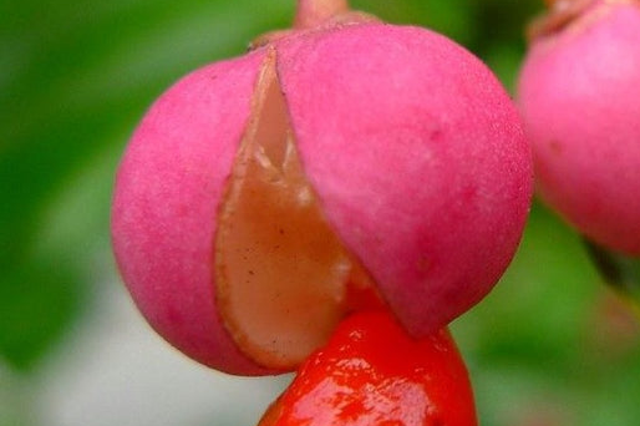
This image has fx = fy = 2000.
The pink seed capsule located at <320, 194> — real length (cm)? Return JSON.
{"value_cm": 1.0}
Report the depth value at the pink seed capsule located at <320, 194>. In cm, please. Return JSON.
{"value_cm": 4.8}
